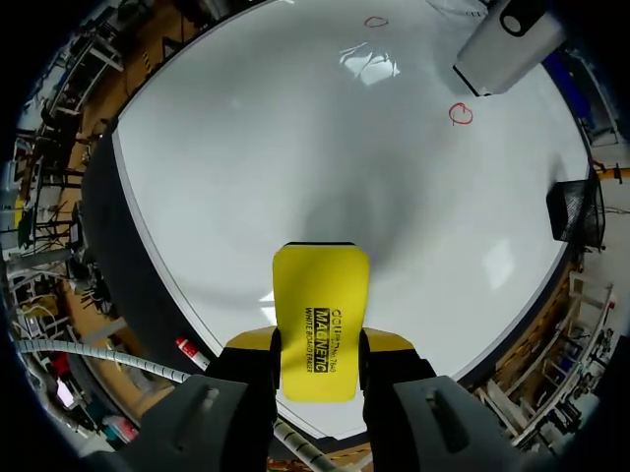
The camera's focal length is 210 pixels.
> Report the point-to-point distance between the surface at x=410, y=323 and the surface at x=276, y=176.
~17.9 centimeters
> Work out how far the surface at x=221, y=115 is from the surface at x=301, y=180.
~11.0 centimeters
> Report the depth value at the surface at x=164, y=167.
~16.6 centimeters
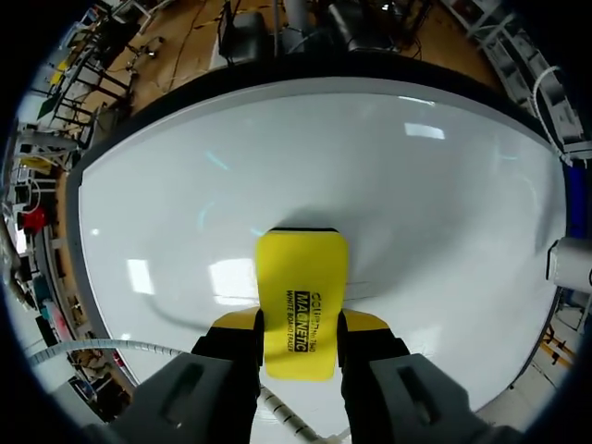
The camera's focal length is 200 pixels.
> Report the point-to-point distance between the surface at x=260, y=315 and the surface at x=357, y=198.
~9.1 centimeters
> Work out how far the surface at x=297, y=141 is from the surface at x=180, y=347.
~22.5 centimeters
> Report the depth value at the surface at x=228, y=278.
~13.5 centimeters
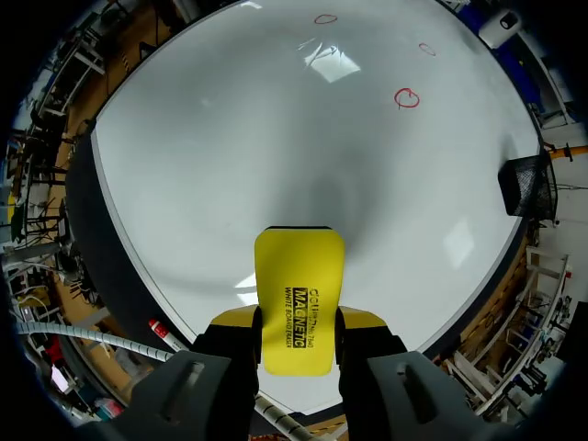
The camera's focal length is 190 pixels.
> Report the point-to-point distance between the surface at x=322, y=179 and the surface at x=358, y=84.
~11.5 centimeters
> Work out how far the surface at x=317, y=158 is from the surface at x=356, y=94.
~8.4 centimeters
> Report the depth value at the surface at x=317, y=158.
~16.0 centimeters
